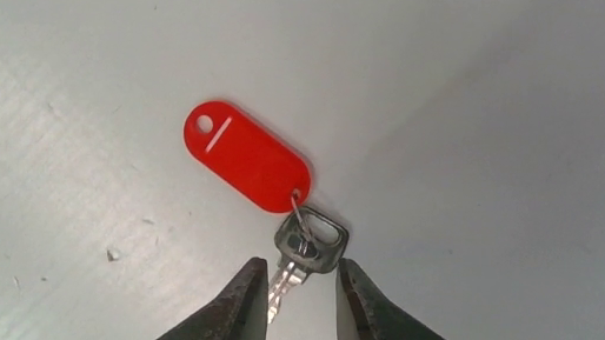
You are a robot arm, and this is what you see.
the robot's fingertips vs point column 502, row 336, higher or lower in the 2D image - higher
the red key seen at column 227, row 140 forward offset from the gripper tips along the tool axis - 5 cm
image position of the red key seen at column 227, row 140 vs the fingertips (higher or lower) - higher
